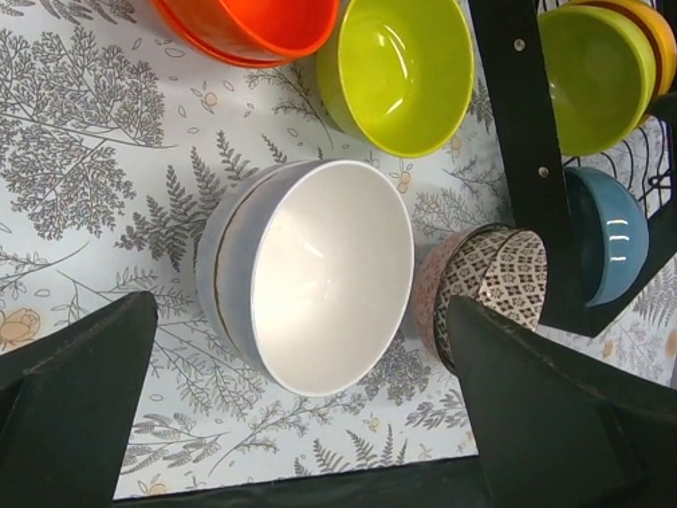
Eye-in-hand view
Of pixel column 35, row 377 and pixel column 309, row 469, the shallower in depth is pixel column 35, row 377.
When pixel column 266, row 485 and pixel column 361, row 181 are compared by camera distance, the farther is pixel column 266, row 485.
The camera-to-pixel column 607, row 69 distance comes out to 39 cm.
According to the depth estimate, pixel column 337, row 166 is 25 cm from the camera.
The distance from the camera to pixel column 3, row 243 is 25 cm.
